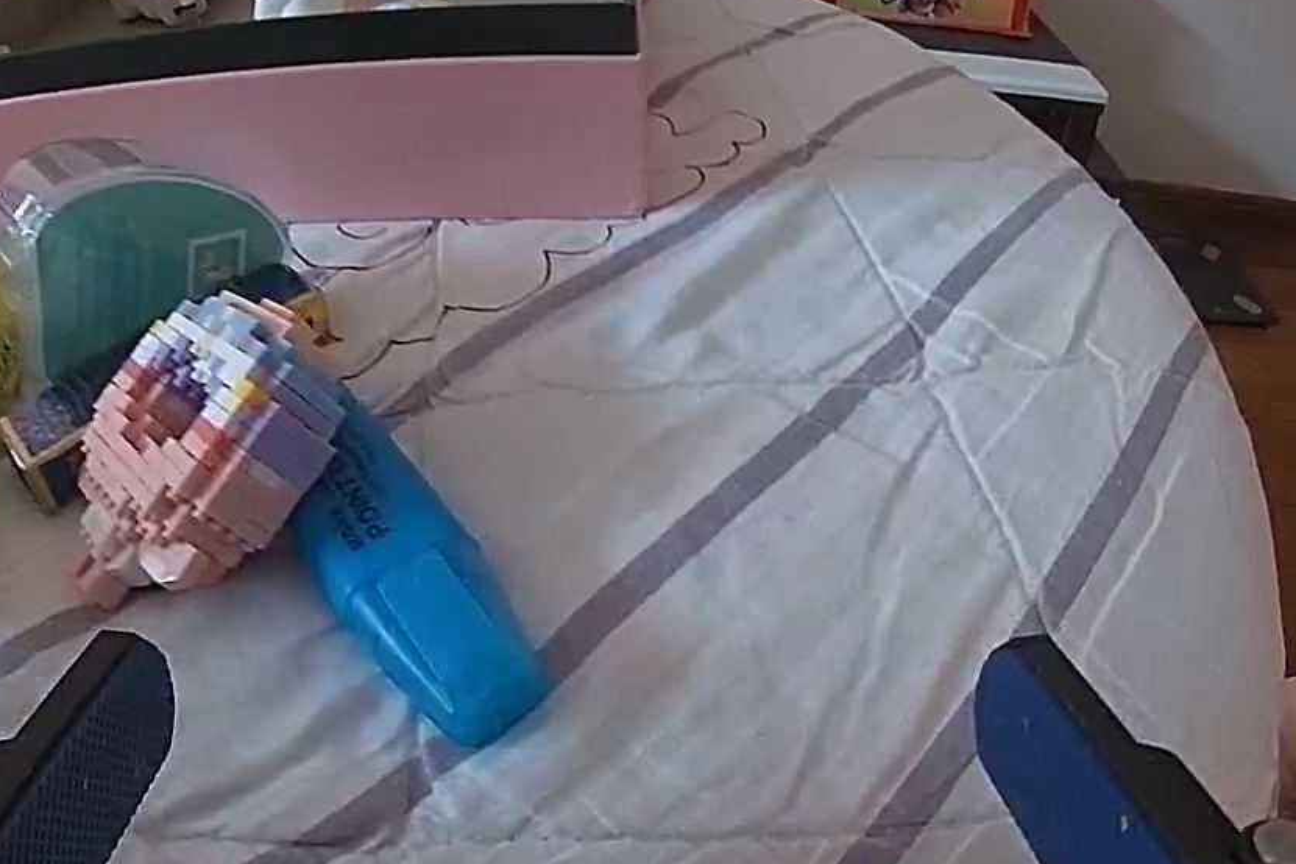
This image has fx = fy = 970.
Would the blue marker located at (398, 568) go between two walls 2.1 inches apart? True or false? True
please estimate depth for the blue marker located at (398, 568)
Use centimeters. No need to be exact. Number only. 15
